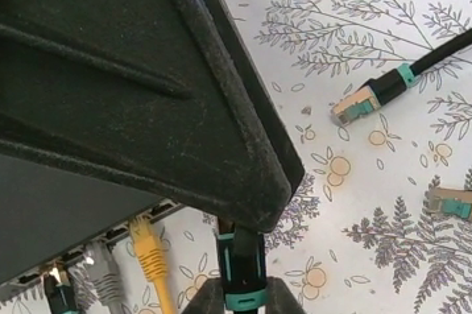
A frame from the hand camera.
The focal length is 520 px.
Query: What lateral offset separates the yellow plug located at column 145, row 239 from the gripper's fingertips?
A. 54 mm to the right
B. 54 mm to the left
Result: B
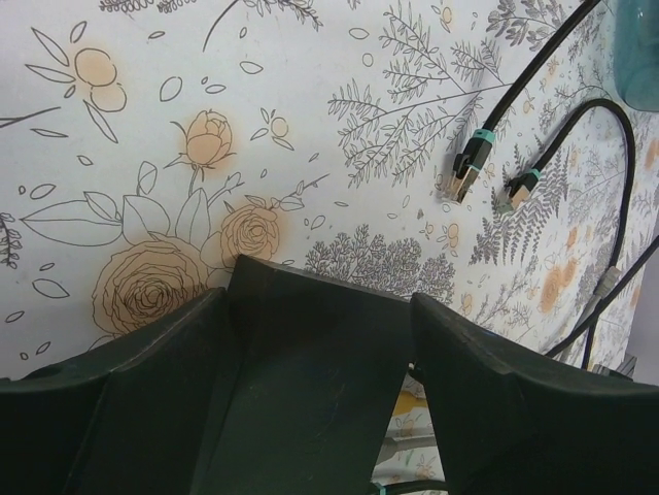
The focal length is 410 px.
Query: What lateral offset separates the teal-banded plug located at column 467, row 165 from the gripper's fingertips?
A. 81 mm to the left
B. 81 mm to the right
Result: B
